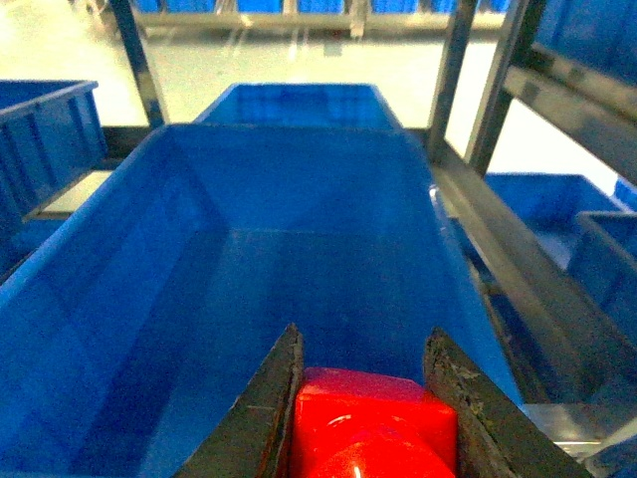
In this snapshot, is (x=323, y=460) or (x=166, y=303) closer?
(x=323, y=460)

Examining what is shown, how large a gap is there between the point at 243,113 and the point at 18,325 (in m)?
0.704

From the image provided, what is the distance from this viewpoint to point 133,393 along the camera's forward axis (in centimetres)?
38.5

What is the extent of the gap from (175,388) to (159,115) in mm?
729

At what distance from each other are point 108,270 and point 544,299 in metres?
0.520

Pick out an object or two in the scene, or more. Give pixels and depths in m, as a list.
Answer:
- dark blue crate [249,269]: 0.544 m

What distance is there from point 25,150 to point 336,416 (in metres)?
0.835

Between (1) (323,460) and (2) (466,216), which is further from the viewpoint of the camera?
(2) (466,216)

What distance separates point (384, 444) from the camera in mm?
66

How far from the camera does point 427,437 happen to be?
0.254ft

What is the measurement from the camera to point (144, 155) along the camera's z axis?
45.1cm

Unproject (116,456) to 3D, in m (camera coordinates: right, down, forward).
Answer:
(-0.174, 0.176, 0.337)

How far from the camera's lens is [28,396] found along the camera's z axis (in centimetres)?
27.9

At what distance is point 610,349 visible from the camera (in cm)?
40.9

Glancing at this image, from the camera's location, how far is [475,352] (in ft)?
0.799

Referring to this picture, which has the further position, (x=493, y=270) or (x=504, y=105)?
(x=504, y=105)

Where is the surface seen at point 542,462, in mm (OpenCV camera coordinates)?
(34, 33, 62)

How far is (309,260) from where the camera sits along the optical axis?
1.839ft
